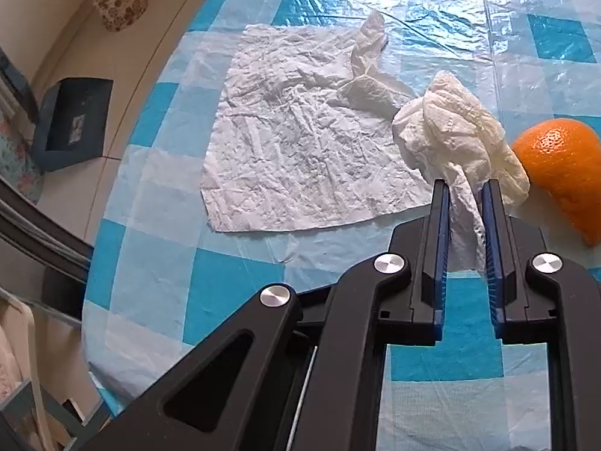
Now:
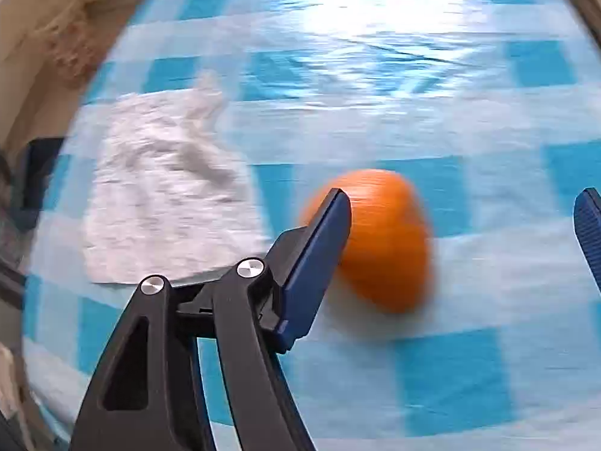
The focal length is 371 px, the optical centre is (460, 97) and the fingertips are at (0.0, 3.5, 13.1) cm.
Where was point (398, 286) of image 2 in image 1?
[599, 221]
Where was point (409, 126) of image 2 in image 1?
[574, 87]
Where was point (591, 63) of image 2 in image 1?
out of view
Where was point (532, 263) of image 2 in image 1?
out of view
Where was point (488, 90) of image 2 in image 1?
out of view
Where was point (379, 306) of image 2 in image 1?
[583, 237]
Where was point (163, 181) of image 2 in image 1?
[324, 117]
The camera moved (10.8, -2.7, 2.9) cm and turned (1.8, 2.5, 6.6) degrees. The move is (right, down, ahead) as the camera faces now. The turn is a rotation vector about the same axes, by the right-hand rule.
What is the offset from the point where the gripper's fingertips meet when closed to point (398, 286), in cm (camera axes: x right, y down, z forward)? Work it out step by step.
Same point in image 1: (599, 221)
Lens distortion: too large to triangulate
Estimated depth ≈ 15.2 cm
Right of the camera ≈ -2.8 cm
Down from the camera ≈ 8.6 cm
Offset = (right, down, depth) - fingertips = (-2.8, 8.6, 15.2) - (0.0, 3.5, 13.1) = (-2.8, 5.1, 2.1) cm
Between the fingers? no
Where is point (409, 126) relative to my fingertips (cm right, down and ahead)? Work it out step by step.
Same point in image 1: (574, 87)
Lens distortion: small
Without the rotation = (574, 87) rotated by (-1.8, -2.5, -6.6) degrees = (555, 87)
Parallax in x = 555 - 409 = 146 px
Pixels from centre = 555 - 460 = 95 px
Depth = (focal length × move right - pixels from centre × move ahead) / parallax = (371 × 10.8 - 95 × 2.9) / 146 = (4006.8 - 275.5) / 146 = 3731.3 / 146 = 25.6 cm
Right of the camera = (x - centre x) × depth / focal length = (409 - 460) × 25.6 / 371 = -3.5 cm
Down from the camera = (y - centre y) × depth / focal length = (126 - 97) × 25.6 / 371 = 2.0 cm
Offset = (right, down, depth) - fingertips = (-3.5, 2.0, 25.6) - (0.0, 3.5, 13.1) = (-3.5, -1.5, 12.5) cm
Between the fingers? no
